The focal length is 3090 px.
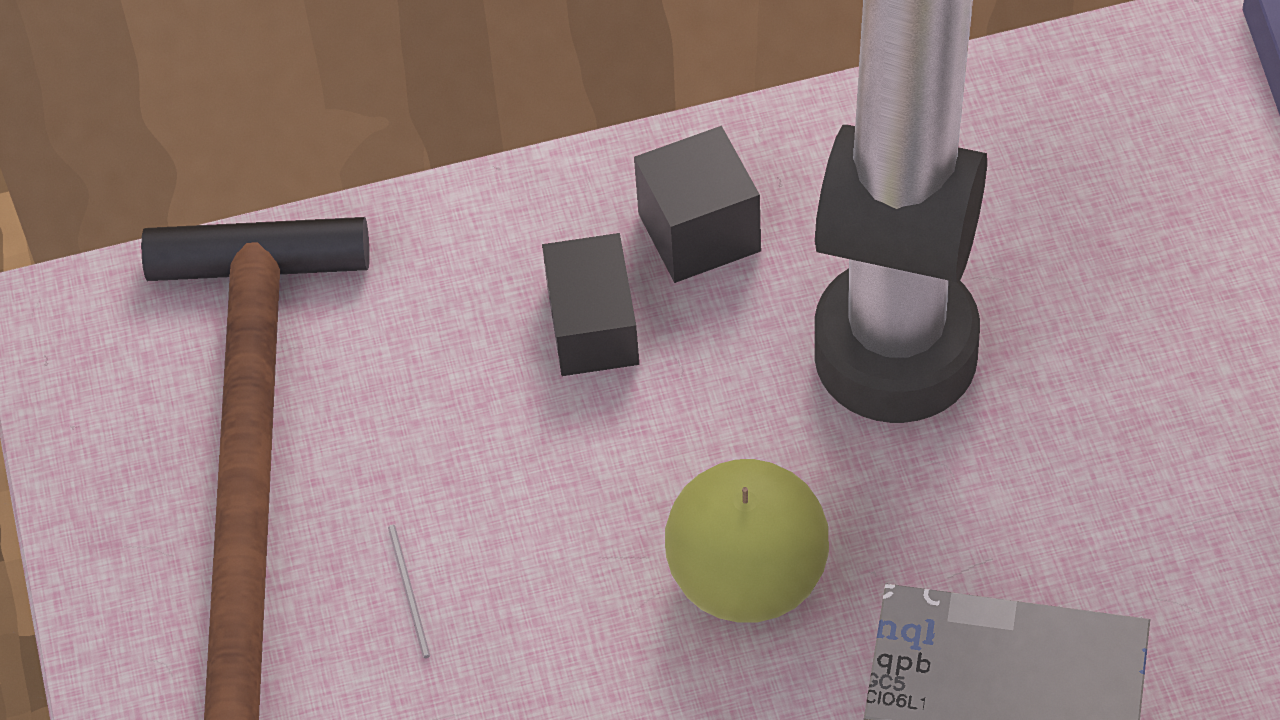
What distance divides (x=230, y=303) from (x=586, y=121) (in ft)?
2.207

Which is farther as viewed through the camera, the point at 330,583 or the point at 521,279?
the point at 521,279

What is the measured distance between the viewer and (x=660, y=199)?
4.920 feet

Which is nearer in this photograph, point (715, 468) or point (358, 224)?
point (715, 468)

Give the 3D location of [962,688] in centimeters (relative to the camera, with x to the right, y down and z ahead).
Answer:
(13.7, 13.9, 130.6)

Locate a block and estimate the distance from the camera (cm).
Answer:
[698,204], 149.7 cm

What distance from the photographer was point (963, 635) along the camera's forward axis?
132.1cm

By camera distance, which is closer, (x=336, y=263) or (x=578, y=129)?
(x=336, y=263)

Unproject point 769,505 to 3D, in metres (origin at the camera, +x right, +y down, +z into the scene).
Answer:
(0.058, 0.065, 1.375)

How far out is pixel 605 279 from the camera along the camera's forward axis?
4.890 ft

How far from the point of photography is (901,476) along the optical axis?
1.460 metres

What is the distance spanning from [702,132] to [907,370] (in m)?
0.166

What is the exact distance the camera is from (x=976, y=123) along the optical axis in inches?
62.04

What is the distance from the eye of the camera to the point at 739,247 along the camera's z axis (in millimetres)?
1527

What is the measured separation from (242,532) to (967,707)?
0.353 metres

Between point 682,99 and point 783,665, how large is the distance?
2.678 ft

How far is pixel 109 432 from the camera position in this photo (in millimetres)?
1495

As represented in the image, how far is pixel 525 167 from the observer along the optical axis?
1574 millimetres
